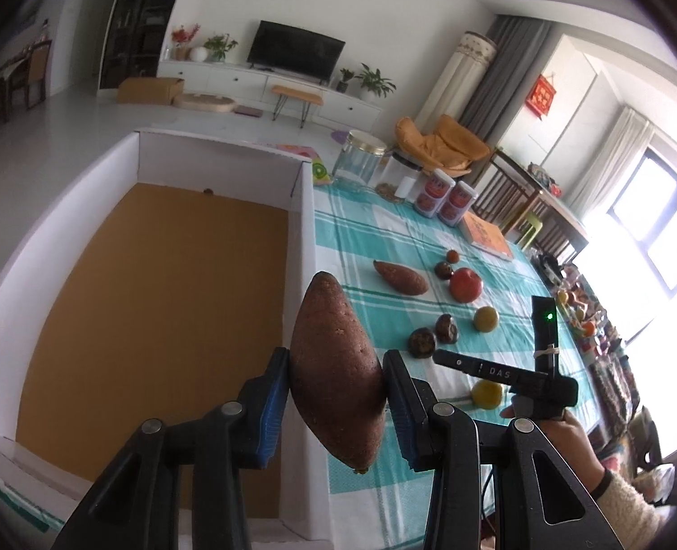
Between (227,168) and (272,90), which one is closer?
(227,168)

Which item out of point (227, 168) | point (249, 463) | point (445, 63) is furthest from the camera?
point (445, 63)

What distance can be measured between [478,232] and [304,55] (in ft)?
8.317

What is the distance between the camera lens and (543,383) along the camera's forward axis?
194mm

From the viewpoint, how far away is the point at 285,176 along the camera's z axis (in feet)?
1.354

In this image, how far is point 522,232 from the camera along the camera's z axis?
2.070m

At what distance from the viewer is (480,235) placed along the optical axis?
2.340 feet

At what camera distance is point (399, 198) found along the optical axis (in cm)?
65.9

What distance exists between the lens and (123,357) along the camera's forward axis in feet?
0.672

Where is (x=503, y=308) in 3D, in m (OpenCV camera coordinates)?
(0.377, 0.073, 0.551)

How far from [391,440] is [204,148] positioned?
18.33 inches

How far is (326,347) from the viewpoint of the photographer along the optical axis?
102 mm

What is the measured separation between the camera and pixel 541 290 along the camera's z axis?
2.431 feet

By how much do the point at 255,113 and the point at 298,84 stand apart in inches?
19.90

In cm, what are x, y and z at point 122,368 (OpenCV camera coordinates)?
(-21.0, 8.9, 19.7)

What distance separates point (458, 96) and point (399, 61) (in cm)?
70.7

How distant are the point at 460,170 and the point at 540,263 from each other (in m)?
1.155

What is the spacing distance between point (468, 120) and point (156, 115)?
289.9cm

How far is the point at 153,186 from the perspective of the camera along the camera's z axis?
0.372 m

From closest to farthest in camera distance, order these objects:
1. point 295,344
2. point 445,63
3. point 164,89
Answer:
1. point 295,344
2. point 164,89
3. point 445,63

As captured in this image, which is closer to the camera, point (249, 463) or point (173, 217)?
point (249, 463)

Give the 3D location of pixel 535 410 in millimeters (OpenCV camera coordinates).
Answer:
(193, 130, 195)

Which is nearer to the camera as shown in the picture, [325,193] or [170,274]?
[170,274]
